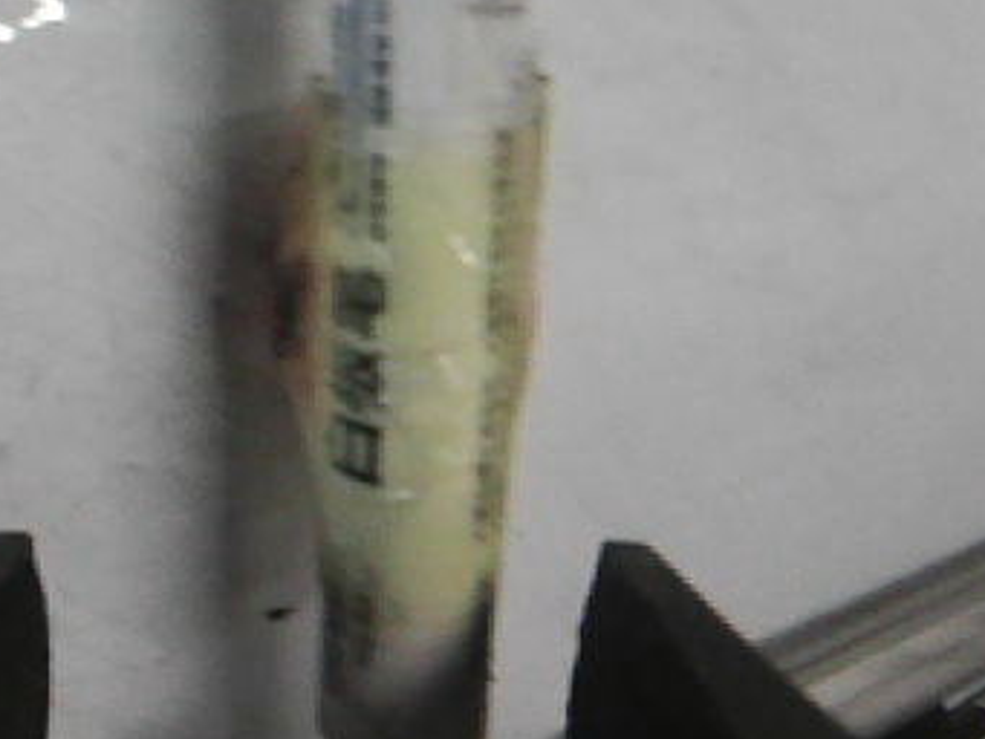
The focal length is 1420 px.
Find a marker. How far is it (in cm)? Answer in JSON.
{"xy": [428, 102], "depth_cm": 10.3}
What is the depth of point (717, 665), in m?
0.092
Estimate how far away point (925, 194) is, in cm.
18.6
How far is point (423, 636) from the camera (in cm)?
11.3
